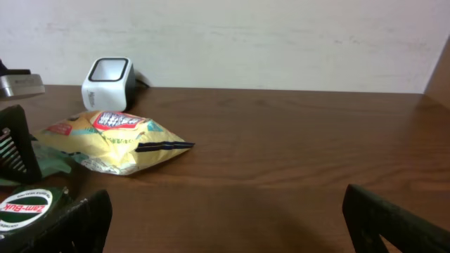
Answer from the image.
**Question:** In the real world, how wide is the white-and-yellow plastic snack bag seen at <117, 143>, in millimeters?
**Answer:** It measures about 94 millimeters.

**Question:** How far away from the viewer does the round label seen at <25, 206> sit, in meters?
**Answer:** 0.257 meters from the camera.

